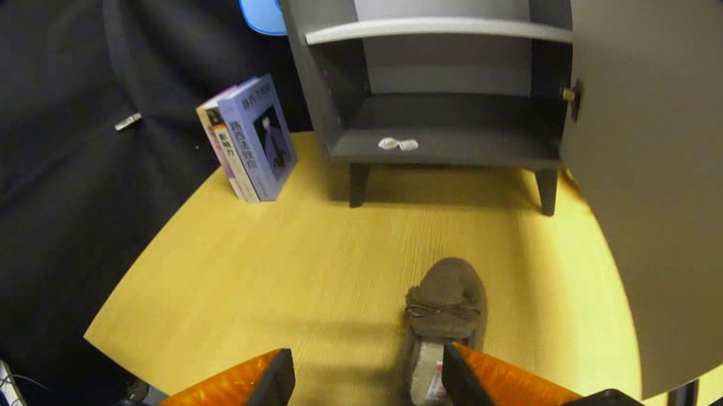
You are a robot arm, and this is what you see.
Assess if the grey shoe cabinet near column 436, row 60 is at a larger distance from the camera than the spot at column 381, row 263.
yes

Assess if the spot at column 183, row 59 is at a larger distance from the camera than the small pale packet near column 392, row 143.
yes

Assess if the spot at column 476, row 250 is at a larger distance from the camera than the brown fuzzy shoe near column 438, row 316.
yes

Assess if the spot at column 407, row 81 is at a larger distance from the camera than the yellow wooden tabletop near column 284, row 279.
yes

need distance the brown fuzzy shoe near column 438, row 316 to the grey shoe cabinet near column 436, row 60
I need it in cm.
approx 56.6 centimetres

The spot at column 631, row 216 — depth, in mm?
175 millimetres, roughly.

